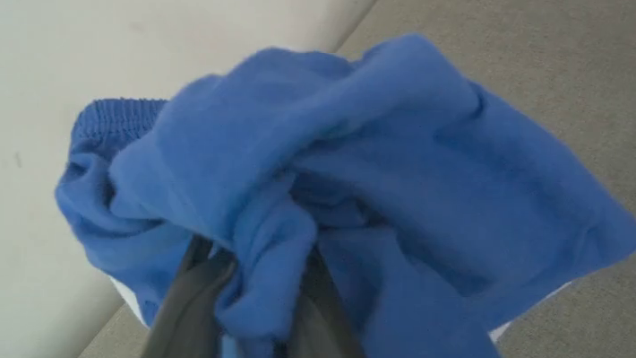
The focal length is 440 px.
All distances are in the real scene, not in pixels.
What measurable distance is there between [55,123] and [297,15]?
266mm

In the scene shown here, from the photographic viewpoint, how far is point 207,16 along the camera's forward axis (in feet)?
1.19

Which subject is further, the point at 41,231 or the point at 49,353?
the point at 49,353

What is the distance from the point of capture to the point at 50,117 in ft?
1.00

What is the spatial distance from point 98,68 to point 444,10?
343 millimetres

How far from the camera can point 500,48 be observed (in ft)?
1.37

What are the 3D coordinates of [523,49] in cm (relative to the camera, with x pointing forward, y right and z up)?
(41.1, 18.6, 11.8)

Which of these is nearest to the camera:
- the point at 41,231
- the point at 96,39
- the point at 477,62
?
the point at 96,39

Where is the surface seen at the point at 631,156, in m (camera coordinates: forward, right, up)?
(0.348, 0.232, 0.017)

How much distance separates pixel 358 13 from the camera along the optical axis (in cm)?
54.4

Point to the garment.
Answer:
(361, 182)

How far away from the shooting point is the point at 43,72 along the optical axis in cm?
28.1

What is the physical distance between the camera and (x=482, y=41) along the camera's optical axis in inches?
16.75

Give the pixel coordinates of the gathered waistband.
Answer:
(119,114)

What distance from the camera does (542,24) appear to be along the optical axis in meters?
0.42

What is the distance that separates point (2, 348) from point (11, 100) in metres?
0.27

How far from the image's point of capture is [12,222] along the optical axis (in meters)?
0.33

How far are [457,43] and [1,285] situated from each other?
1.541 feet

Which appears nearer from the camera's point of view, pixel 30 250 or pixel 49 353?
pixel 30 250
